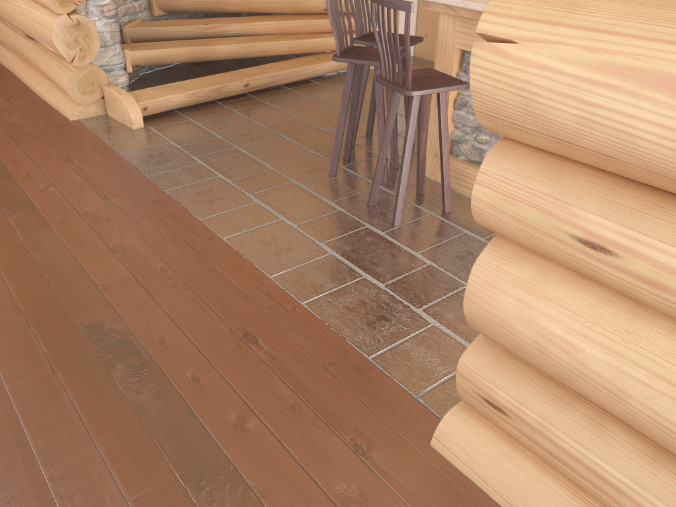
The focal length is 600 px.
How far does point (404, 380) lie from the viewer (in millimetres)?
2579

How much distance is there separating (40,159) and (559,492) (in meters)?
4.24

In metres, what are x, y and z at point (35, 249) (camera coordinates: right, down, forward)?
(-1.75, -0.02, 3.44)

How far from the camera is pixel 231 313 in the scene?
296 centimetres

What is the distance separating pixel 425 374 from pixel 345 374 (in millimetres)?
351

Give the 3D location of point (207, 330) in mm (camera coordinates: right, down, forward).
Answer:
(-623, 368, 2846)

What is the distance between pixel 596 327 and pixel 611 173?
0.42 metres

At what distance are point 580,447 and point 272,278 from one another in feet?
6.05

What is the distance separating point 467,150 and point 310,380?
2.18 m

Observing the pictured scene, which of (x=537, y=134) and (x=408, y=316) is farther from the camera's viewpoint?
(x=408, y=316)

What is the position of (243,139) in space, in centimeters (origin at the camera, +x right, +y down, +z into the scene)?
(-79, -95, 498)

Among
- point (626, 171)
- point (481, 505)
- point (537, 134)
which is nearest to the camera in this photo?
point (626, 171)

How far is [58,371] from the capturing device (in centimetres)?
259

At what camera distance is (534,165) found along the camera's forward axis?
1.70 metres

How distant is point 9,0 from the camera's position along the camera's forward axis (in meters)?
5.94

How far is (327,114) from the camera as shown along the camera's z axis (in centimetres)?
555

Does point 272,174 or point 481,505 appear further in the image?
point 272,174

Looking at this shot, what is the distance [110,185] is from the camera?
13.7 feet

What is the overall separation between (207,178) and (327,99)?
2101 mm

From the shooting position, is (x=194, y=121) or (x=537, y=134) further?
(x=194, y=121)

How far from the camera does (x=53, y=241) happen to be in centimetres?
353

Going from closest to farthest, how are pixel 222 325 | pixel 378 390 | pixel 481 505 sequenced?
1. pixel 481 505
2. pixel 378 390
3. pixel 222 325

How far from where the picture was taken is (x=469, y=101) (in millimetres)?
3971
